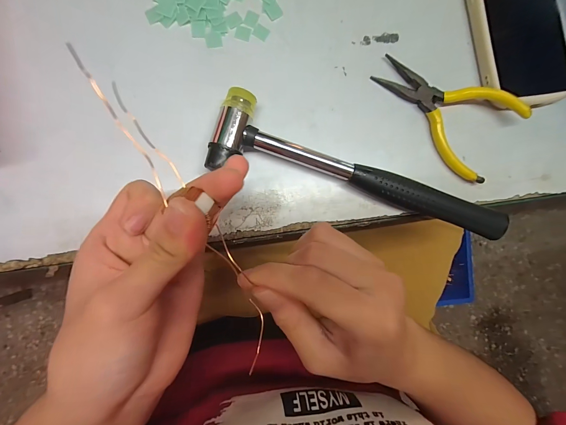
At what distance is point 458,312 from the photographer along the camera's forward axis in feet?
3.33

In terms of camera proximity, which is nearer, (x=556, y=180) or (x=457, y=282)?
(x=556, y=180)

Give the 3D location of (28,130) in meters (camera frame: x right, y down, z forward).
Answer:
(-0.180, -0.058, 0.187)

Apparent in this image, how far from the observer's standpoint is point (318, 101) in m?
0.21

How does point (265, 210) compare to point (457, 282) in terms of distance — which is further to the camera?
point (457, 282)

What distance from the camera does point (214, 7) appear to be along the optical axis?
0.663 ft

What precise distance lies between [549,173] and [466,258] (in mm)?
739

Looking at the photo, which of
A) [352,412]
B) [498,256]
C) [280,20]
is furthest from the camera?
[498,256]

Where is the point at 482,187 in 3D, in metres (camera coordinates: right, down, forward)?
(0.168, -0.021, 0.224)

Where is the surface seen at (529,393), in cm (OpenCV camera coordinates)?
(99.0, 72.8, 106.7)

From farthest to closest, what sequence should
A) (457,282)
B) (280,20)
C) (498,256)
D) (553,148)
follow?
(498,256)
(457,282)
(553,148)
(280,20)

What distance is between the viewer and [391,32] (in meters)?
0.22

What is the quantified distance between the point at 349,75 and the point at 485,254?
3.775 ft

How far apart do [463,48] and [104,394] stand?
13.18 inches

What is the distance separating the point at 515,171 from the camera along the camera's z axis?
0.23 meters

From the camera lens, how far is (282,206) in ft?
0.68

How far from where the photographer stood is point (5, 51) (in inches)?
7.30

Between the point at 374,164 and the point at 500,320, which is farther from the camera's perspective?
the point at 500,320

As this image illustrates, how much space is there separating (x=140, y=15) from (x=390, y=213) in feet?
0.80

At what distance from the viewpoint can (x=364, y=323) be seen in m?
0.13

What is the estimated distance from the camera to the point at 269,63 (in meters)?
0.21

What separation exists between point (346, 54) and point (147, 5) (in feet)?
0.52

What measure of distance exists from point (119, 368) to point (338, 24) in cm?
26.7
